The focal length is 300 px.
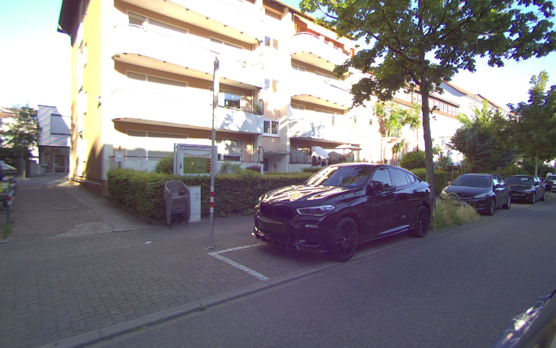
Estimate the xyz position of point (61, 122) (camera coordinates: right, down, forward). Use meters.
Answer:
(-25.26, -5.78, 35.38)

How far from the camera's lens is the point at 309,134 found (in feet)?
65.2

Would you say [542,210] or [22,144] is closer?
[542,210]

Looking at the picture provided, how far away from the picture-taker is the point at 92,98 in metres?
15.9

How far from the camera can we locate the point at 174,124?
15327 millimetres

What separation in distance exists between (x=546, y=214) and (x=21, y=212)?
1739 cm

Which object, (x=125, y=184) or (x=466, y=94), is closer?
(x=125, y=184)

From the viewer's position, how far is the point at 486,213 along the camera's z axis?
446 inches

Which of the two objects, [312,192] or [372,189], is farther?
[372,189]

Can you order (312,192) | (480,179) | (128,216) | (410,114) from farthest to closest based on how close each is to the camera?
(410,114)
(480,179)
(128,216)
(312,192)

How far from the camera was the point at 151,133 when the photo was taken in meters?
15.2

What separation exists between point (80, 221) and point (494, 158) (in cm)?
2798

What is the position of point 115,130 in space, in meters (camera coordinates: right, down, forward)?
(-7.51, -1.94, 14.03)

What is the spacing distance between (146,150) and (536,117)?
76.9 feet

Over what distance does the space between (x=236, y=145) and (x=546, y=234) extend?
14605 mm

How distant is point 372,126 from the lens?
27200 millimetres

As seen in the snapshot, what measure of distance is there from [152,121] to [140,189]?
21.7 feet

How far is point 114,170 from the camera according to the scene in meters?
11.4

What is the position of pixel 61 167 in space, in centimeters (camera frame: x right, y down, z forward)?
(-2655, -73, 3716)

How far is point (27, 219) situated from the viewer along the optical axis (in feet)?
27.6

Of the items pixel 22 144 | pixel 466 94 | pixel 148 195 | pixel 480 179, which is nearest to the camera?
pixel 148 195

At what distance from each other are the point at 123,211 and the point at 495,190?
13.3 meters

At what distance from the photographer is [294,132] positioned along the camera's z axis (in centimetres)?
2003
